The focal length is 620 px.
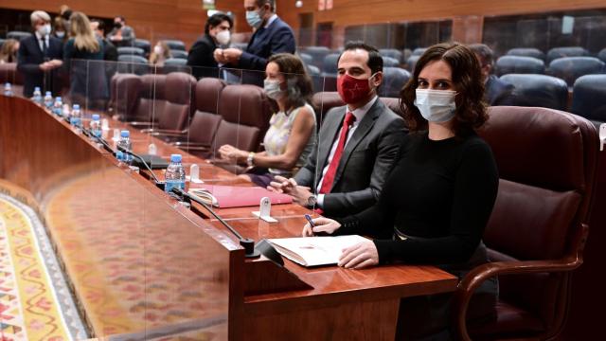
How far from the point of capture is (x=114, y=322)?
6.27 ft

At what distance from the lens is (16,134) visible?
4.22m

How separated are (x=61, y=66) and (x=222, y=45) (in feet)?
4.25

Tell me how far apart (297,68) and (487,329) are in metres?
1.05

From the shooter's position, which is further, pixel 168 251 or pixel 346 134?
pixel 346 134

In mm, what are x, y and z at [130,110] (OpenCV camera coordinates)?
(-922, -321, 3314)

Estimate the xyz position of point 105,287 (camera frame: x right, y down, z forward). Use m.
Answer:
(-0.65, 0.39, 2.04)

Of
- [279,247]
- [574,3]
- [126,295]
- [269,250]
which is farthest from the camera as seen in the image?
[574,3]

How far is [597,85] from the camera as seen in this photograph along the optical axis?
281 cm

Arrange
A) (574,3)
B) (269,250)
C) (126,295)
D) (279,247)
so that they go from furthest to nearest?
(574,3) > (126,295) > (279,247) > (269,250)

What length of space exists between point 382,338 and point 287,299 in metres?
0.24

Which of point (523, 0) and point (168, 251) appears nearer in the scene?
point (168, 251)

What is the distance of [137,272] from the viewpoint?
167 centimetres

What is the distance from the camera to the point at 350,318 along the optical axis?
118 centimetres

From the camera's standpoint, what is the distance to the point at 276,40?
3.27 m

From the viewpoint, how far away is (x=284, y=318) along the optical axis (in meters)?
1.11

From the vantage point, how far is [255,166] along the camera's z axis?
2.02 meters

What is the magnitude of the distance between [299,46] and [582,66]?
3.67 metres

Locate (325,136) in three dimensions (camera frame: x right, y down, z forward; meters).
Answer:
(0.08, -0.12, 2.13)

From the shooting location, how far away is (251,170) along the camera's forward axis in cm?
203

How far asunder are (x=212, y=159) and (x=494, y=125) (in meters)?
0.99

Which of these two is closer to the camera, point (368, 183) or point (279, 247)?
point (279, 247)

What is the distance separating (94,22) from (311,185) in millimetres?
5273
